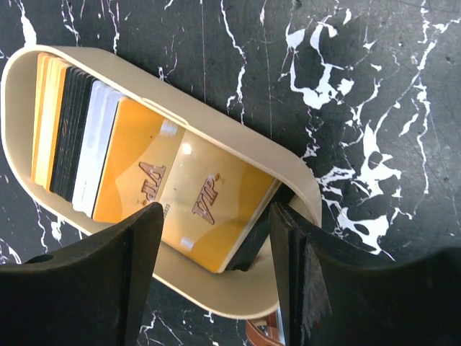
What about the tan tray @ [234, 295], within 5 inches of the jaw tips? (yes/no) Yes
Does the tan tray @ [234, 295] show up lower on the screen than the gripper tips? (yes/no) Yes
